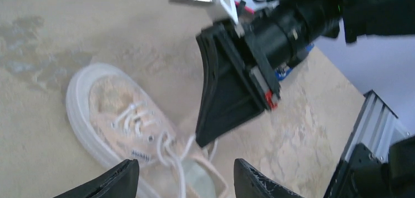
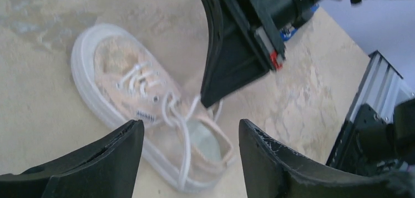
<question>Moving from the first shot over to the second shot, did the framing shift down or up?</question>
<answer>Down</answer>
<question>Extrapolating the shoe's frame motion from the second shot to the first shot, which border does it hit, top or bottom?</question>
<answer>Bottom</answer>
